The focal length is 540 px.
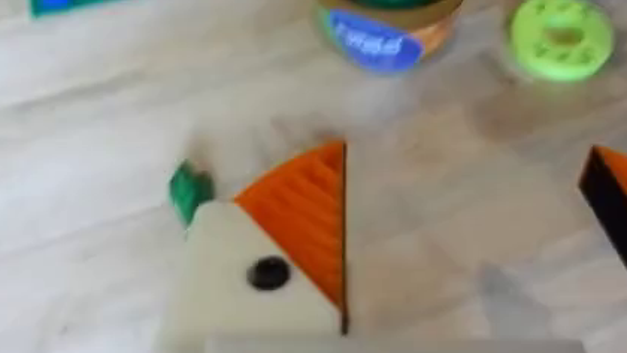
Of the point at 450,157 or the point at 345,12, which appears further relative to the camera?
the point at 450,157

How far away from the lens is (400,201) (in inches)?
17.27

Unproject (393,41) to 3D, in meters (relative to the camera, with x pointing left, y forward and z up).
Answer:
(-0.064, 0.425, 0.107)

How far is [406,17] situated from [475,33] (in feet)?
0.445

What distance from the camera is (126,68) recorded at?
1.675 feet

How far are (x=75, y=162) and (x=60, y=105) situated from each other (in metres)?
0.063

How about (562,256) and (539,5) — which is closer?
(562,256)

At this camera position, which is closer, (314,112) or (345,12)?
(345,12)

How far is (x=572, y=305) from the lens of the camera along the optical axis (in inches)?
15.60

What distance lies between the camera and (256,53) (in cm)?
51.0

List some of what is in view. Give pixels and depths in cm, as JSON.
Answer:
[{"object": "vegetable", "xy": [188, 189], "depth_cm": 43.7}]

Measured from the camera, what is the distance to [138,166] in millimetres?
467

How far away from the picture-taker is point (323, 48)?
1.664 feet

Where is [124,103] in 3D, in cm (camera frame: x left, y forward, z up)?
(16.9, 49.4, 6.5)

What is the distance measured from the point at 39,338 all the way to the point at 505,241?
356mm

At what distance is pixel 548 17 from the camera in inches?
19.08

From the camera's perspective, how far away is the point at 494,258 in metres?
0.415

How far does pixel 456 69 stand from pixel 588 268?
202 millimetres
